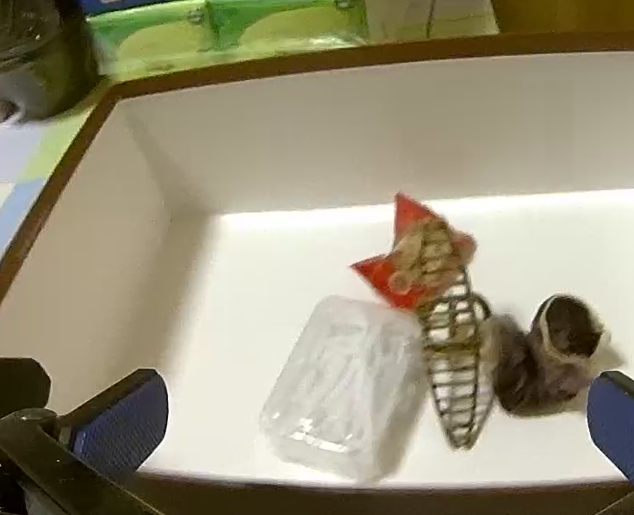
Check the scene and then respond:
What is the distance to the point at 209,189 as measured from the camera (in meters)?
0.434

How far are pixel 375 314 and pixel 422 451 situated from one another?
7.4 centimetres

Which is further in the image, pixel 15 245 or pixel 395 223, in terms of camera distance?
pixel 395 223

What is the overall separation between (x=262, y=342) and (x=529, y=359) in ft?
0.507

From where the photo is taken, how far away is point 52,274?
320 mm

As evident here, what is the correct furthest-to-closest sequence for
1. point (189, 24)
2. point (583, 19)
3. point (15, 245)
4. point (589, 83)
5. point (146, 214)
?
1. point (583, 19)
2. point (189, 24)
3. point (146, 214)
4. point (589, 83)
5. point (15, 245)

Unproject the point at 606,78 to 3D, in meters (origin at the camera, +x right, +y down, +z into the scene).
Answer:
(0.160, -0.099, 0.323)

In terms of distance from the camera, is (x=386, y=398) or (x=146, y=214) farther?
(x=146, y=214)

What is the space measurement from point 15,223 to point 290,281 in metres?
0.272

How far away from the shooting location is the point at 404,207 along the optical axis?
1.223ft

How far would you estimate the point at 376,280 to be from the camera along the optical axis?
13.89 inches

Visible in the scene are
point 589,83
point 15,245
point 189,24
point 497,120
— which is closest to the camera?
point 15,245

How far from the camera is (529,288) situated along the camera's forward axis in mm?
351

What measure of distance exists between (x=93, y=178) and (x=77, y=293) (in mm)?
68

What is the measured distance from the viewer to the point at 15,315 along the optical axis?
28.9cm

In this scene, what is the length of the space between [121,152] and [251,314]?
0.130 metres

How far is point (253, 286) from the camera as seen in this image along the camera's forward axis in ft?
1.315

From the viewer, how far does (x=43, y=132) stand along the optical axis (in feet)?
1.986

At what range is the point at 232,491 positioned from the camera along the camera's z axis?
0.615ft

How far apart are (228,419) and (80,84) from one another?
42.9 centimetres

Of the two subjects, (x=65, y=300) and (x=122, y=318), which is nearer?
(x=65, y=300)

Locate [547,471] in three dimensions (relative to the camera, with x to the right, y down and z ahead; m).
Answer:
(0.106, 0.102, 0.278)

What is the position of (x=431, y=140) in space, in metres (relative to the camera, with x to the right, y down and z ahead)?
(0.068, -0.069, 0.376)
